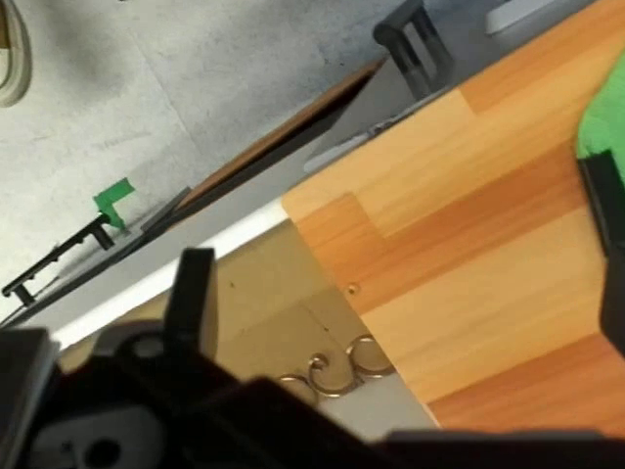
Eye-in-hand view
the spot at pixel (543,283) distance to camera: 36.0 cm.
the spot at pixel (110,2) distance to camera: 100.5 cm.
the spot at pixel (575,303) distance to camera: 35.9 cm.
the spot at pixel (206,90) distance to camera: 102.3 cm.
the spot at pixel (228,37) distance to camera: 98.3 cm.
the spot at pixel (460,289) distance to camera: 37.2 cm.
